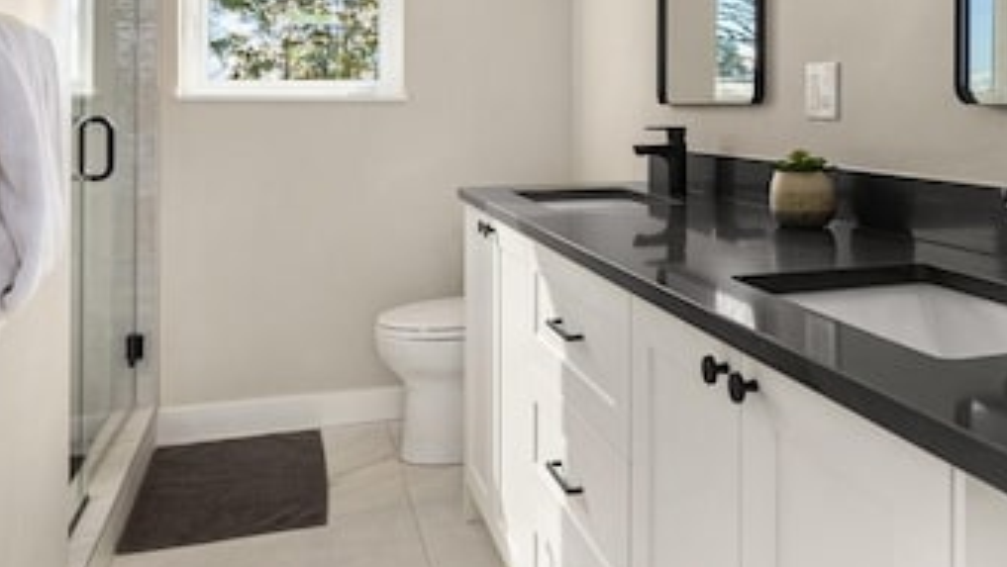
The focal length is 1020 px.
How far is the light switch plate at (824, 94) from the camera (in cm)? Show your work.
Endpoints: (822, 61), (822, 120)
Real span: about 12.3 cm
Span in the image = 120 - 61 = 59 px
Depth = focal length * real span / span in the image = 1020 * 12.3 / 59 = 212.6 cm
